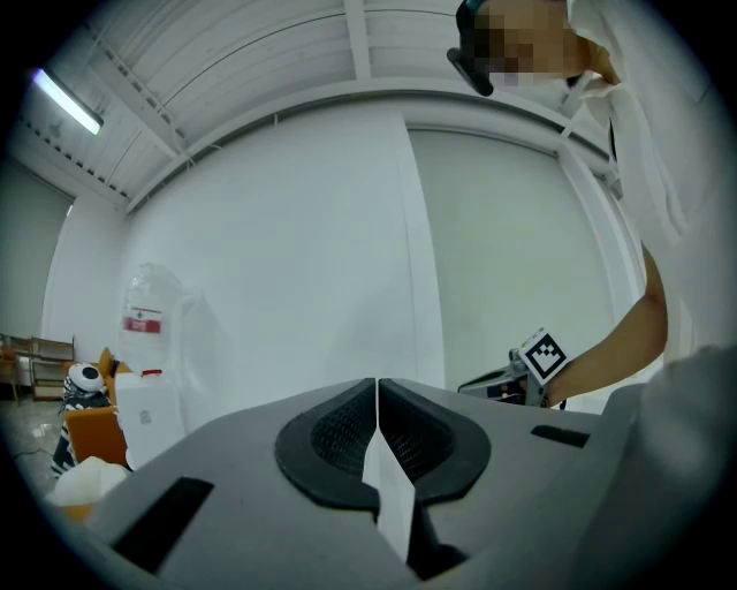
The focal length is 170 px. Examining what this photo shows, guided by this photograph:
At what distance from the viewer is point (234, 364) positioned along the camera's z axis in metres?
0.598

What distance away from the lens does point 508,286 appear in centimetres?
71.3

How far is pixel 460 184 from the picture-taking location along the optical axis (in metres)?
0.851

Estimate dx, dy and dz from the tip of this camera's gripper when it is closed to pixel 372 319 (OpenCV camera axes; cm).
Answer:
(-0.5, 3.3, 48.5)

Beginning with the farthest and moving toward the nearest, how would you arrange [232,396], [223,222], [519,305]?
[223,222], [519,305], [232,396]

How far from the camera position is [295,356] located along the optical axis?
0.588 metres

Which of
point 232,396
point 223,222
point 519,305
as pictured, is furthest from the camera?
point 223,222

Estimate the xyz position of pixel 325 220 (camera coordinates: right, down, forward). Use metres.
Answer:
(-0.198, -0.317, 0.698)

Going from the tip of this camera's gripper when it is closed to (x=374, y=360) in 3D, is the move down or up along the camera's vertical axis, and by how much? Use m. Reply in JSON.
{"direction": "down", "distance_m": 0.166}

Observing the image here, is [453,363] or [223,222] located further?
[223,222]

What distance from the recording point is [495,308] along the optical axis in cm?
69.9

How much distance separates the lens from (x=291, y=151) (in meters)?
0.844

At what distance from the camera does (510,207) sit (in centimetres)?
79.7

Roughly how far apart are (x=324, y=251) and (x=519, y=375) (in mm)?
689

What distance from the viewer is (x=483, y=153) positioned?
2.951 ft

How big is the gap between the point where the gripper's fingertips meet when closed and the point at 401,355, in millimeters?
484

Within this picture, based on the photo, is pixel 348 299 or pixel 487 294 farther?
pixel 487 294

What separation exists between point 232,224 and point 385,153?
900 millimetres

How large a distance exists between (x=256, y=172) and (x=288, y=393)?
123.6 cm

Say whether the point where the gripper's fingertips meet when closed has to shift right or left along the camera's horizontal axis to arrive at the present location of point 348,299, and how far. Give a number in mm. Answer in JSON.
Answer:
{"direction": "left", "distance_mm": 91}

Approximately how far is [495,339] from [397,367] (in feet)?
1.582

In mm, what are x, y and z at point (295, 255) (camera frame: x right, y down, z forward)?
(-314, -163, 675)

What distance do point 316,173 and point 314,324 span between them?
0.756 meters

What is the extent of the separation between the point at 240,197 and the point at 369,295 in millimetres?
972

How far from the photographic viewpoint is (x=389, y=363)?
21.99 inches

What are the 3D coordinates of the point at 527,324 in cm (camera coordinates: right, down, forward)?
(74.7, 14.2, 66.4)

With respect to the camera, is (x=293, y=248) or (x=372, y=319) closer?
(x=372, y=319)
